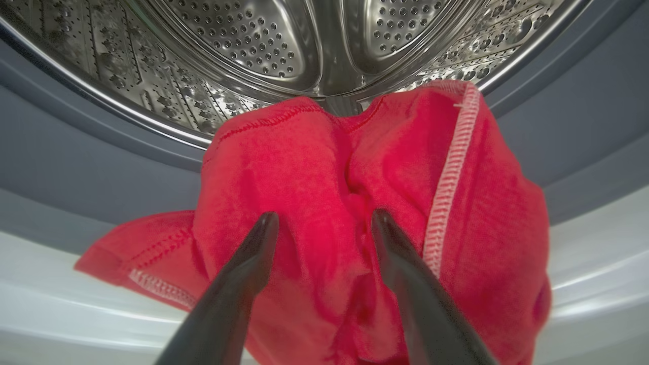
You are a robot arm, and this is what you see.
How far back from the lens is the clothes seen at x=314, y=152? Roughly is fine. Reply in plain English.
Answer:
The camera depth at the clothes seen at x=314, y=152 is 121 mm.
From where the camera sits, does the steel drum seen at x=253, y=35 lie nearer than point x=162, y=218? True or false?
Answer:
False
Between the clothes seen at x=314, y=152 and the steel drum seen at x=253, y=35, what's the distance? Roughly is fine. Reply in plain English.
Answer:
Taking depth into account, the clothes seen at x=314, y=152 and the steel drum seen at x=253, y=35 are 356 mm apart.
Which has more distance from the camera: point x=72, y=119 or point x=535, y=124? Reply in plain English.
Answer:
Comparing point x=72, y=119 and point x=535, y=124, the more distant object is point x=72, y=119.
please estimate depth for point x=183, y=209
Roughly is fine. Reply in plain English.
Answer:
The z-distance from the camera to point x=183, y=209 is 136 mm.
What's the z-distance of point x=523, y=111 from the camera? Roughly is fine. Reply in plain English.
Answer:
Looking through the camera, point x=523, y=111 is about 103 mm away.
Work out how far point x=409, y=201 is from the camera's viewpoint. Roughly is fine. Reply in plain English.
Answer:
Point x=409, y=201 lies at roughly 106 mm from the camera.
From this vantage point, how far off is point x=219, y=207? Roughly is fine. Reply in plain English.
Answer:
The picture puts point x=219, y=207 at a depth of 117 mm.
